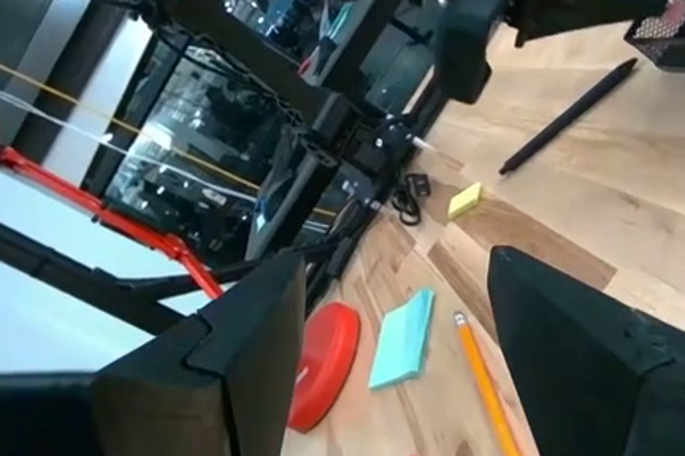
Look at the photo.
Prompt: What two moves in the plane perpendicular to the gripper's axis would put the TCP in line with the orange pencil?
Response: 7.6 cm to the right, 19.1 cm down.

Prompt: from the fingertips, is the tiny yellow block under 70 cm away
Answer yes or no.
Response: Yes.

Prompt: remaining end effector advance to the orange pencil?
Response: Approx. 16.2 cm.

